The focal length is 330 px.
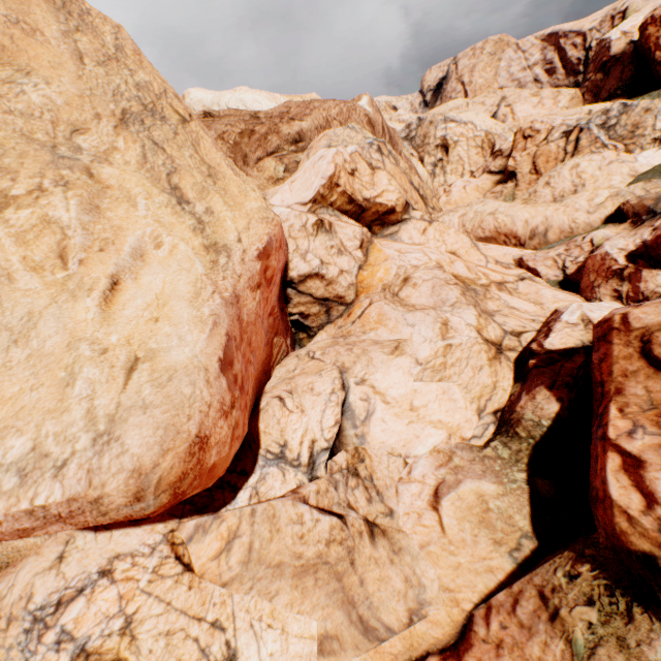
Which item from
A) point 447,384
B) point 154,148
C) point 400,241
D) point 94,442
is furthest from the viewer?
point 400,241

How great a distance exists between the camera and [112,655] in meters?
5.78

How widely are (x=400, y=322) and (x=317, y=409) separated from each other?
4059 mm

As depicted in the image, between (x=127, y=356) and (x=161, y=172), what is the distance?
5280 millimetres

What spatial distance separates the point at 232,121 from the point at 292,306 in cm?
1419

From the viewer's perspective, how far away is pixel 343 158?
48.6 ft

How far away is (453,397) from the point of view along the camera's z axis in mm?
9680

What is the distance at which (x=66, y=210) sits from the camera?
229 inches

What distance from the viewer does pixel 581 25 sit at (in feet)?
228

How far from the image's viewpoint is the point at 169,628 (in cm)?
634

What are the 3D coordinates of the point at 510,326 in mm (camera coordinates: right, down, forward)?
(5969, -120, 10945)

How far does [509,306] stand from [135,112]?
12881 mm

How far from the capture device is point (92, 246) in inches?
225

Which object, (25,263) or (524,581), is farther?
(524,581)

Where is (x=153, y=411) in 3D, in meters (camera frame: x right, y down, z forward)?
(-2.45, 1.12, 4.56)

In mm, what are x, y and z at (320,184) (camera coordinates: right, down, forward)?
(-424, -6315, 14281)

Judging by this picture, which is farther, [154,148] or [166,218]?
[154,148]

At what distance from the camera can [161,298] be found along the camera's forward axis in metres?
5.87

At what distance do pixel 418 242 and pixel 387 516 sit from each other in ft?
38.6

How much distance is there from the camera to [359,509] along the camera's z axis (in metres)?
8.31

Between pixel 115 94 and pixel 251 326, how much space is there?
7.30 meters

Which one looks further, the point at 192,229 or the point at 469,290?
the point at 469,290

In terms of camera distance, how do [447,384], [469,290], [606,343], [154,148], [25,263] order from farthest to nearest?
[469,290]
[447,384]
[154,148]
[606,343]
[25,263]
